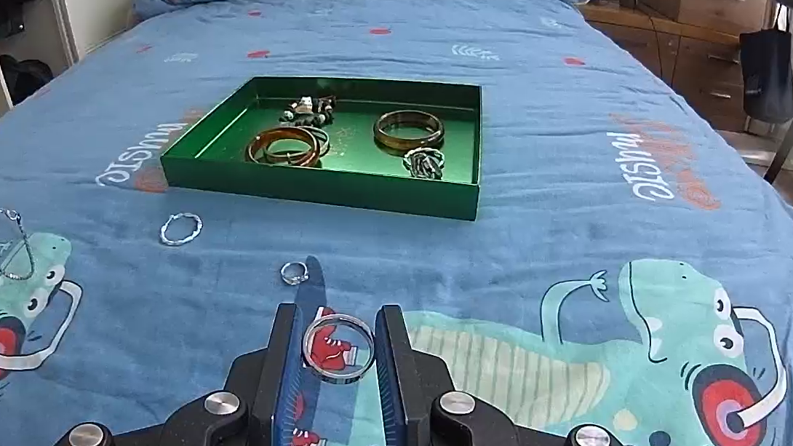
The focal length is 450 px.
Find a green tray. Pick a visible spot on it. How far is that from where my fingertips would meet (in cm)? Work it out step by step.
Where the fingertips would meet: pixel (342, 323), depth ≈ 12.9 cm
Green tray: pixel (192, 161), depth ≈ 40.8 cm
Forward = object depth - fingertip depth = 40.8 - 12.9 = 27.9 cm
Right of the fingertips ≈ -14.0 cm
Down from the fingertips ≈ -7.3 cm
Straight-line distance = √(forward² + right² + down²) = √(27.9² + (-14.0)² + (-7.3)²) = 32.1 cm
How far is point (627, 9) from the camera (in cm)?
134.6
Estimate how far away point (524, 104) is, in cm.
53.3
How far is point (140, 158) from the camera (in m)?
0.491
